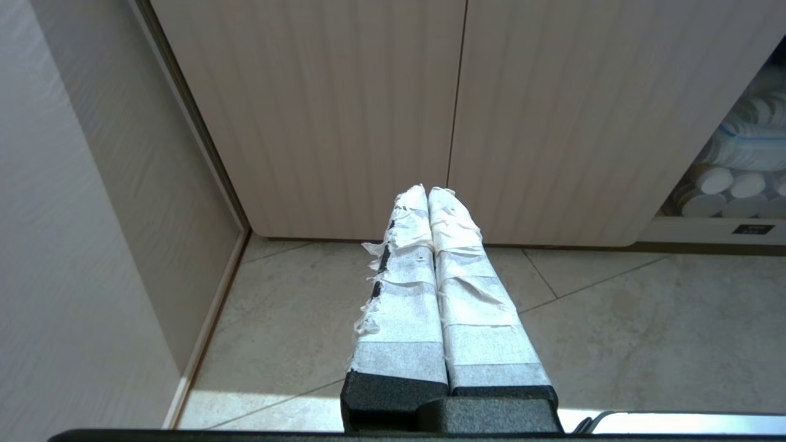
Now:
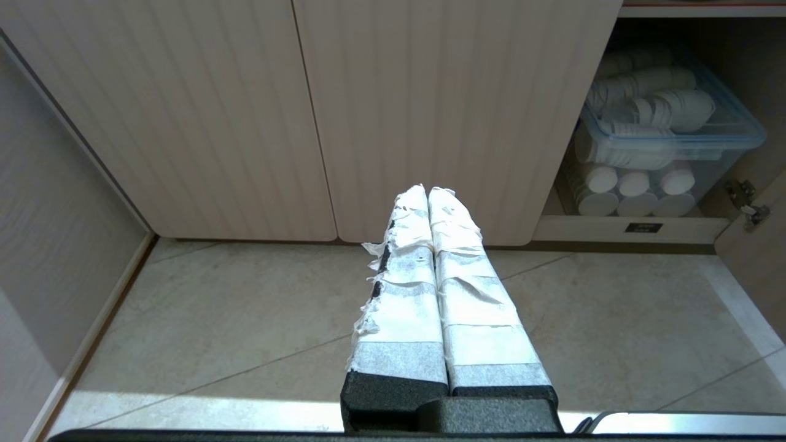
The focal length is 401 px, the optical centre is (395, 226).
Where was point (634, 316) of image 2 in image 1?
[746, 318]
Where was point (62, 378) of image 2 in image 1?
[184, 377]
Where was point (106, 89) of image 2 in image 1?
[248, 86]
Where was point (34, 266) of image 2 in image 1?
[166, 264]
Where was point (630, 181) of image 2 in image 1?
[744, 182]
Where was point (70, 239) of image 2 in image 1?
[189, 238]
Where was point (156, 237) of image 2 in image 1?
[248, 236]
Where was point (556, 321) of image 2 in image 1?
[666, 322]
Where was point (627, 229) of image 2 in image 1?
[736, 231]
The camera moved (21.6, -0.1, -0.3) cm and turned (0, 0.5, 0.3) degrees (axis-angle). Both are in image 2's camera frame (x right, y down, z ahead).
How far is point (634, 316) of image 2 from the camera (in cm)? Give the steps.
In image 1: (746, 318)
Lens distortion: small
With the camera's turn undone = (746, 318) rotated by (0, -0.5, -0.3) degrees = (740, 315)
Parallax in x = 740 - 634 = 106 px
Pixels from centre = 740 - 395 = 345 px
Depth = (focal length × move right - pixels from centre × move ahead) / parallax = (401 × 21.6 - 345 × (-0.3)) / 106 = (8661.6 - (-103.5)) / 106 = 8765.1 / 106 = 82.7 cm
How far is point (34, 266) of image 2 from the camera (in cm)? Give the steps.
In image 1: (166, 264)
Lens distortion: too large to triangulate
Estimated depth ≈ 65.3 cm
